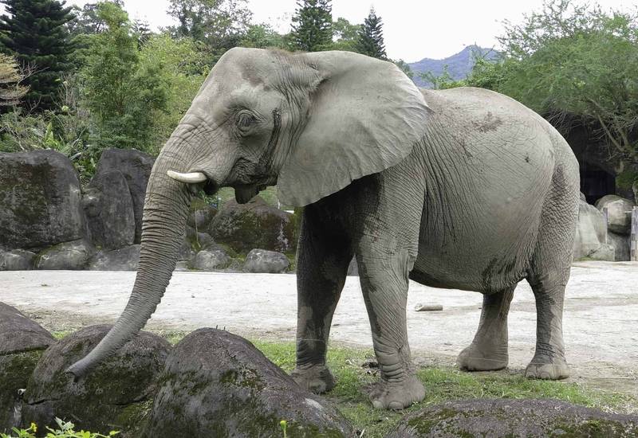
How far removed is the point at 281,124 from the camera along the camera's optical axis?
408 cm

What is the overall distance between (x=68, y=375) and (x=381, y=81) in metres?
2.59

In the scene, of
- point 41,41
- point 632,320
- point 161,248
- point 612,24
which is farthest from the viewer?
point 41,41

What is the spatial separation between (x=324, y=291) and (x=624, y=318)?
5.97 metres

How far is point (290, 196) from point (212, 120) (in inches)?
25.5

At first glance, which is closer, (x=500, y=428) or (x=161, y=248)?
(x=500, y=428)

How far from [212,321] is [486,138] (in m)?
5.14

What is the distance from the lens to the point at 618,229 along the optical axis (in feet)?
78.4

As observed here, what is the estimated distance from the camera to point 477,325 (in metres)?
8.55

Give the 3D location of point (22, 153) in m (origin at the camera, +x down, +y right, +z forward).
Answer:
(-1.73, -7.78, 17.84)

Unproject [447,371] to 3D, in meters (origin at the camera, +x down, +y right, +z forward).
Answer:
(1.24, 1.05, 5.54)

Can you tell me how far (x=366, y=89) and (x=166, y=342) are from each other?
2004 millimetres

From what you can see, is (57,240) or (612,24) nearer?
(57,240)

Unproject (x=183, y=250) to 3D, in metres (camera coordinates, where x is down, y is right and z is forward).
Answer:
(0.87, -3.74, 18.80)

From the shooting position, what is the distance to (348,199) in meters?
4.26

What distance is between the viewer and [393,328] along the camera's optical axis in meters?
4.21

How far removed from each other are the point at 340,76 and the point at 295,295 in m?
7.77

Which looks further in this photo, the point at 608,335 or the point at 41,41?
the point at 41,41

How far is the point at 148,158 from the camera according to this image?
64.7ft

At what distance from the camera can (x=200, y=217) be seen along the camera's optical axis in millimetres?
20469

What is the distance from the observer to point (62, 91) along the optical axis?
31.9 m

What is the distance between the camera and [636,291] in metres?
12.3

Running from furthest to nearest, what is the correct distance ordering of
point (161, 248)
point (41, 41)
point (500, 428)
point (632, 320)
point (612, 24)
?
1. point (41, 41)
2. point (612, 24)
3. point (632, 320)
4. point (161, 248)
5. point (500, 428)
